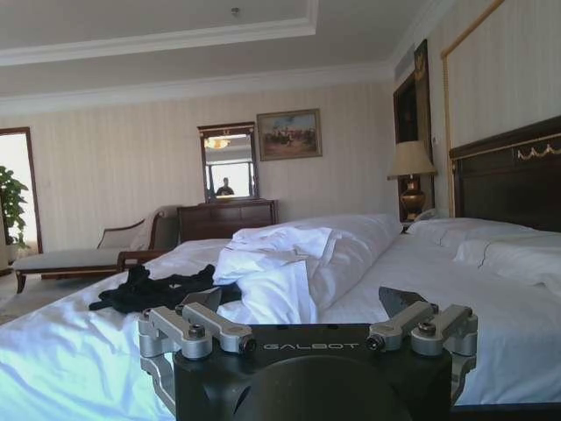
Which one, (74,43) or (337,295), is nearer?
(337,295)

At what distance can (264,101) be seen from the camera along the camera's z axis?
439.1cm

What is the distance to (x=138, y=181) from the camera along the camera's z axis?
4543mm

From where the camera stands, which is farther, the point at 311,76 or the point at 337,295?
the point at 311,76

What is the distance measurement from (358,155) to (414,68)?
3.944ft

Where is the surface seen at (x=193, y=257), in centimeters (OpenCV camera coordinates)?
(-46.6, 22.4, 183.4)

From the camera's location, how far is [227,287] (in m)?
1.063

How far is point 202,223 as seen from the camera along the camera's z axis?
13.291 ft

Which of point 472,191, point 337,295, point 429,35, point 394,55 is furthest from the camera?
point 394,55

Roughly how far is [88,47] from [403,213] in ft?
12.823

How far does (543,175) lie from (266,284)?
5.093 feet

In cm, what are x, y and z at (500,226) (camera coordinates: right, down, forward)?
(112.7, 5.9, 175.9)

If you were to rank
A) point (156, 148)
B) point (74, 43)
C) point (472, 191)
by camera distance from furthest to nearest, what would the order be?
point (156, 148) > point (74, 43) > point (472, 191)

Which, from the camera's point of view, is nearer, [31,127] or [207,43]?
[207,43]

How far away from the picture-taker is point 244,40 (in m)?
3.412

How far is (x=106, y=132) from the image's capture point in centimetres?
452.3

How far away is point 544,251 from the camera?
113.3cm

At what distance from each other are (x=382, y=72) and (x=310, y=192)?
5.704 ft

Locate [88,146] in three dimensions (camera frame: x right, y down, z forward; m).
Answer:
(-2.553, -0.916, 4.547)

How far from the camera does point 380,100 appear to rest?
4.309 meters

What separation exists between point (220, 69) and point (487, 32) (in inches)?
113.68

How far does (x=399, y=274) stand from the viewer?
4.538ft

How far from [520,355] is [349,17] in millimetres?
3134
